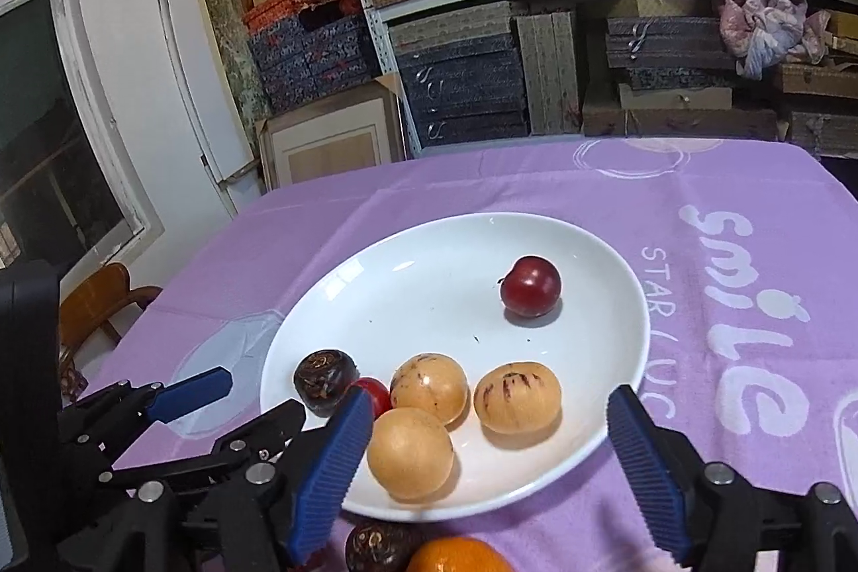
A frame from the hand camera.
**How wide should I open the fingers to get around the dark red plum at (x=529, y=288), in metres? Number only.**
0.042

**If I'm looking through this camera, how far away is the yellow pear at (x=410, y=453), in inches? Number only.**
6.4

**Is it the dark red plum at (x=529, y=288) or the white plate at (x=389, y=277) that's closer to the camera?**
dark red plum

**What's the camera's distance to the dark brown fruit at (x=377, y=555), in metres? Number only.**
0.153

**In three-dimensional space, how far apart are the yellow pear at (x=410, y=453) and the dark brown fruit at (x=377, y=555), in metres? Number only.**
0.056

